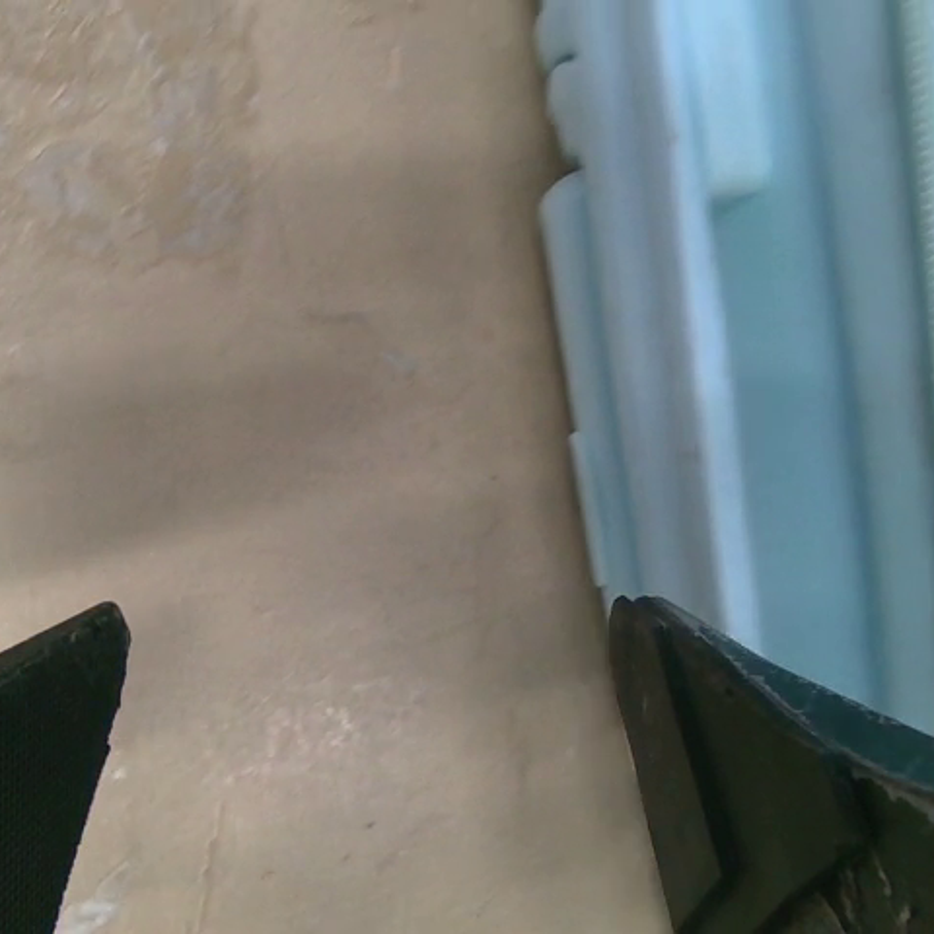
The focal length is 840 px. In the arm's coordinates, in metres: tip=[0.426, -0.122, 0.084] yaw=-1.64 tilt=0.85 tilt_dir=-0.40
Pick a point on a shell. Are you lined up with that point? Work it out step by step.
Shell: pixel (835, 351)
Going straight down, the gripper lands at: (300, 557)
Gap right in the picture ≈ 0.066 m
Gap up in the picture ≈ 0.046 m
Picture right, in the arm's axes = (cos(yaw), sin(yaw)) = (cos(-1.64), sin(-1.64)) = (-0.069, -0.998)
Picture up, in the arm's axes = (-sin(yaw), cos(yaw)) = (0.998, -0.069)
Move = gap right × picture right + gap up × picture up = 0.066 × (-0.069, -0.998) + 0.046 × (0.998, -0.069) = (0.041, -0.069) m
New position = tip + move = (0.426, -0.122) + (0.041, -0.069) = (0.467, -0.191) m
Length of the move = √(0.041² + (-0.069)²) = 0.080 m
Lined up (within 0.02 m)? 0.080 ≥ 0.02, so no
